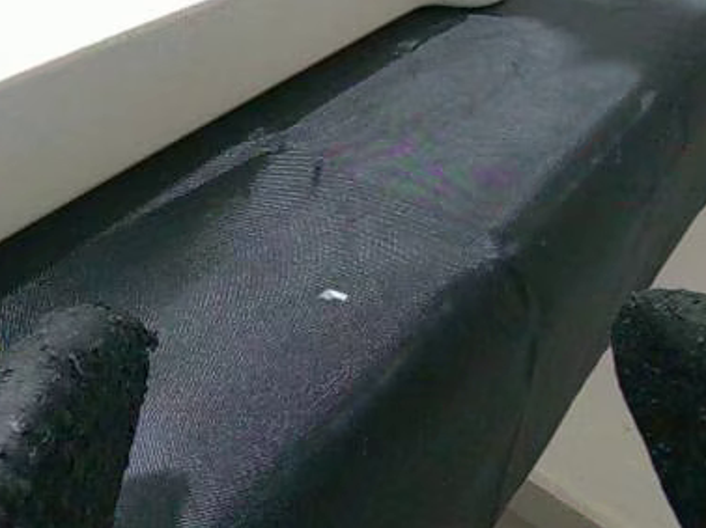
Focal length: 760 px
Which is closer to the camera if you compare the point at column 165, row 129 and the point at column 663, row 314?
the point at column 663, row 314
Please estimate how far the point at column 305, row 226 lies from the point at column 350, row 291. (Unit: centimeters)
2.5 centimeters
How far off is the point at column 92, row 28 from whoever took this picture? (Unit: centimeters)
17.2 centimeters
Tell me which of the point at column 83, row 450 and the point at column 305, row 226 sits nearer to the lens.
the point at column 83, row 450
